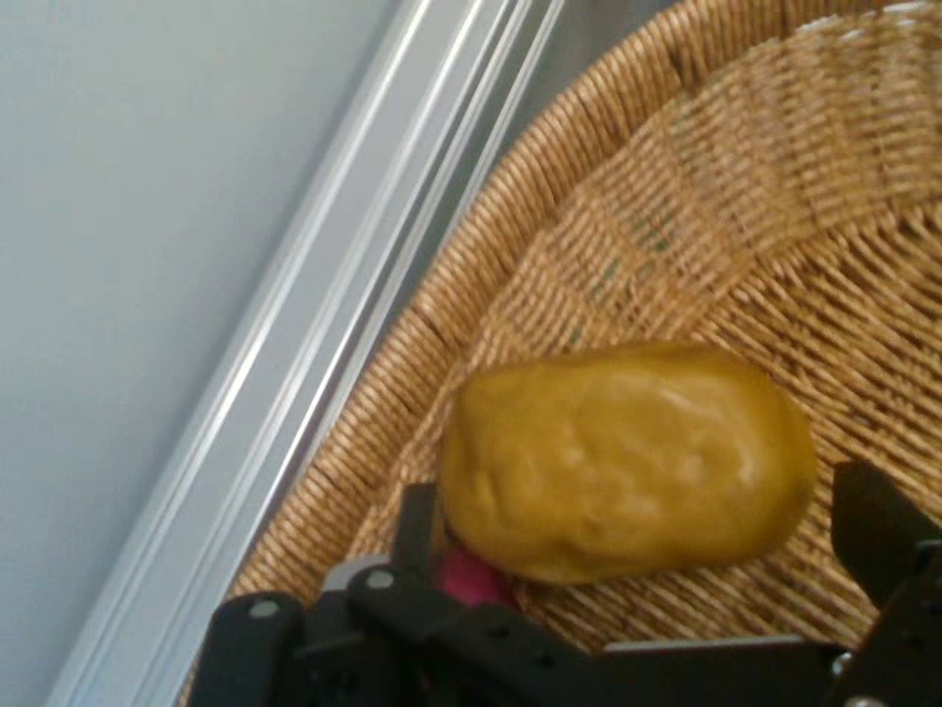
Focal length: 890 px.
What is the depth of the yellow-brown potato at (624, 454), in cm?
20.9
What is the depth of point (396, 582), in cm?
12.8
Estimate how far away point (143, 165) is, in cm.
39.2
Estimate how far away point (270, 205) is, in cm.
45.5
